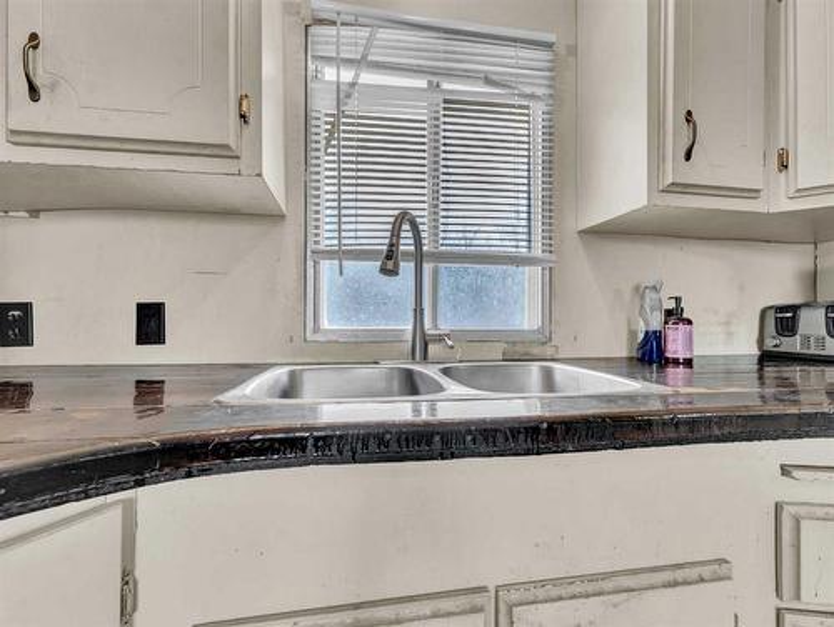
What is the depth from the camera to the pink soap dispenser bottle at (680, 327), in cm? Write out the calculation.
Edge pixels: (678, 295), (678, 366)
Physical size across the view ≈ 19.1 cm
Apparent size = 366 − 295 = 71 px
Focal length ≈ 500 px
Depth = focal length × physical size ÷ apparent size = 500 × 19.1 ÷ 71 = 134.5 cm
